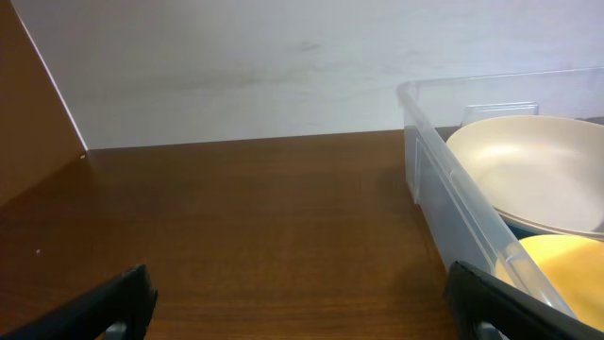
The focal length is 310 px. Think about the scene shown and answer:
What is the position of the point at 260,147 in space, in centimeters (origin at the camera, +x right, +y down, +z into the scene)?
(-8.5, -4.5, 60.4)

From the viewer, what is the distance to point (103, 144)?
681mm

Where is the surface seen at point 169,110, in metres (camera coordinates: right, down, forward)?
(-0.276, -0.124, 0.631)

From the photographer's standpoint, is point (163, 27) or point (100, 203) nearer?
point (100, 203)

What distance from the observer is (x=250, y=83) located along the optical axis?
0.591m

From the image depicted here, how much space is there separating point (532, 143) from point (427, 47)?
248mm

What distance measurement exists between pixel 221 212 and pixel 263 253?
110 millimetres

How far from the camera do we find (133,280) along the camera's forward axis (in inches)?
3.31

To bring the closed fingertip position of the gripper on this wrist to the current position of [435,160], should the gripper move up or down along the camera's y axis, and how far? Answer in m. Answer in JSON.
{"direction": "up", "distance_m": 0.042}

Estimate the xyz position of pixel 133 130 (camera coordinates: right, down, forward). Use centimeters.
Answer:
(-36.7, -8.7, 65.9)

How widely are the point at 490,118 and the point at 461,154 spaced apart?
3.19 inches

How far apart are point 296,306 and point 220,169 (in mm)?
321

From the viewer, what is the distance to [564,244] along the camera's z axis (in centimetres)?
23.0

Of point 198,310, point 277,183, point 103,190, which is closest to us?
point 198,310

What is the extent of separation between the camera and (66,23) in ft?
1.843

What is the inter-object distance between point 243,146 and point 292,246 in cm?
31.0

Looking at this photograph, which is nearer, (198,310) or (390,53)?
(198,310)

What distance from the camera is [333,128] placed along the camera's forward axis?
624mm

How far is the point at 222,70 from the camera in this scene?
58.2 cm

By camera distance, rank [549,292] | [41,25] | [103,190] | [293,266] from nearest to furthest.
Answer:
1. [549,292]
2. [293,266]
3. [103,190]
4. [41,25]

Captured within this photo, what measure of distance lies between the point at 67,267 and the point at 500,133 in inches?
22.10

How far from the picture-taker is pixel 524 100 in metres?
0.386

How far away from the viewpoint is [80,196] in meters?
0.509

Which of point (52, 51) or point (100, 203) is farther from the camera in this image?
point (52, 51)

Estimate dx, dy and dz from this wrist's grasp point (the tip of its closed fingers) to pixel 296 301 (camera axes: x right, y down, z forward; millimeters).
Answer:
(-5, 92, 197)

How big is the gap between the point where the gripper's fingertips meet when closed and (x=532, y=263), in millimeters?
112

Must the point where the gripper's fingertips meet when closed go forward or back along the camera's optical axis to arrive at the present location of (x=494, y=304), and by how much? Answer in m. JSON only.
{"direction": "back", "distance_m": 0.023}
